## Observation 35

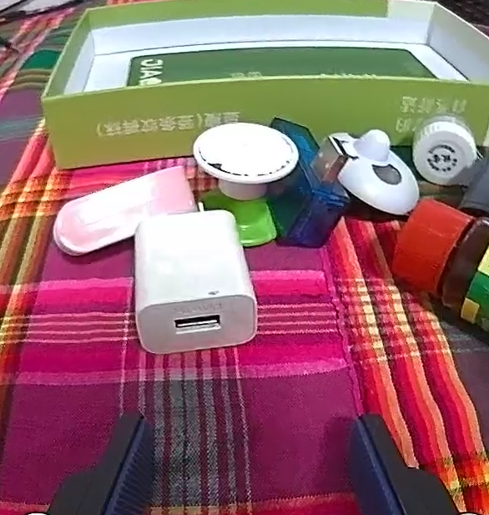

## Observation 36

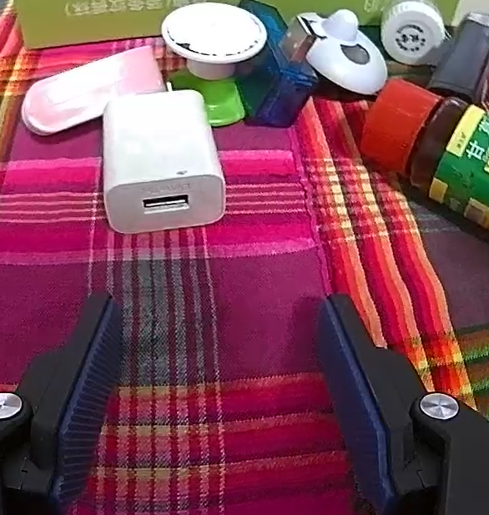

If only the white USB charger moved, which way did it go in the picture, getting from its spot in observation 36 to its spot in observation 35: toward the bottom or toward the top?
toward the bottom

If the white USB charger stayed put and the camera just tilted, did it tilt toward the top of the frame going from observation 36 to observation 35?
yes

